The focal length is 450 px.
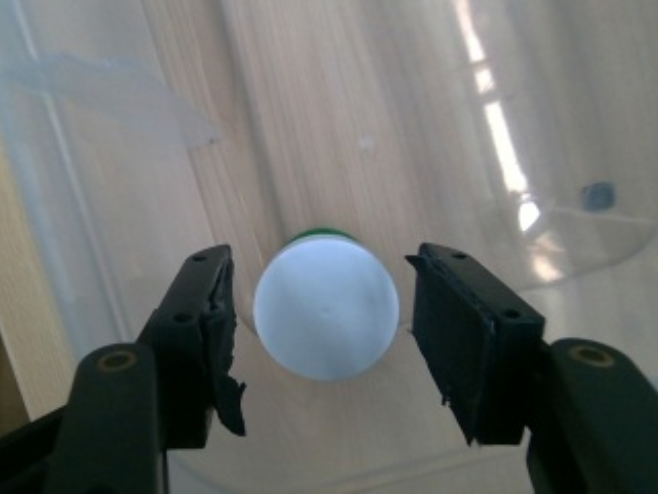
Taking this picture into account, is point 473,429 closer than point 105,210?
Yes

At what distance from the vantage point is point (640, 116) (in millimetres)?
179

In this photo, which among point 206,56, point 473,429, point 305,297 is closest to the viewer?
point 473,429

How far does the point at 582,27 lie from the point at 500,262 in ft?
0.302

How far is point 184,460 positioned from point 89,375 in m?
0.145

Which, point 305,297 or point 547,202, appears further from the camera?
point 547,202

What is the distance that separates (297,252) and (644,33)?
0.158 meters

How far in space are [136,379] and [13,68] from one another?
0.569 feet

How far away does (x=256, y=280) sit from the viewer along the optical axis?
0.178 meters

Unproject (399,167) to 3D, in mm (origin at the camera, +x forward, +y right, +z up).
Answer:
(176, 27, 31)

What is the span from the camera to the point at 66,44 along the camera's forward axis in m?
0.168

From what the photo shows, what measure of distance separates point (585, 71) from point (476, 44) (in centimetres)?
4.2

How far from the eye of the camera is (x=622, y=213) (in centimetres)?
18.2

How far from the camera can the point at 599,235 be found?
18.3cm

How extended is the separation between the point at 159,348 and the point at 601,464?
60 millimetres

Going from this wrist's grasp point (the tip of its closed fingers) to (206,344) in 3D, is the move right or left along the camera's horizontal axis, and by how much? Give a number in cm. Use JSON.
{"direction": "left", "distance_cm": 1.8}

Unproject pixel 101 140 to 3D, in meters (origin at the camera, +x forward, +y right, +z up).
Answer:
(0.171, -0.091, 0.043)

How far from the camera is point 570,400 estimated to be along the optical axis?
62mm

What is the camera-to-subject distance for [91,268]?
17.6 centimetres

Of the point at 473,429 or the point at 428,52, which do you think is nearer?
the point at 473,429

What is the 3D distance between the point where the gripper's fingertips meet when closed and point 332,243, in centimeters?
1.2

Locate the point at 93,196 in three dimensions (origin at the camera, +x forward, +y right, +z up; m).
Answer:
(0.173, -0.096, 0.021)

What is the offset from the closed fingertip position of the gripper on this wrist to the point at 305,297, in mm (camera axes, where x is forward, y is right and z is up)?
(10, -5, -7)

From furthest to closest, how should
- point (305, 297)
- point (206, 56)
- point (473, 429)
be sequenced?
point (206, 56) → point (305, 297) → point (473, 429)

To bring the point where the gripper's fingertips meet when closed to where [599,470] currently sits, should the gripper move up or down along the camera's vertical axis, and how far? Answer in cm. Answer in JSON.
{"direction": "down", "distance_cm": 1.8}

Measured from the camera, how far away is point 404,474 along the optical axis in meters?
0.188

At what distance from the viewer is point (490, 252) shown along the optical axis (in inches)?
7.11
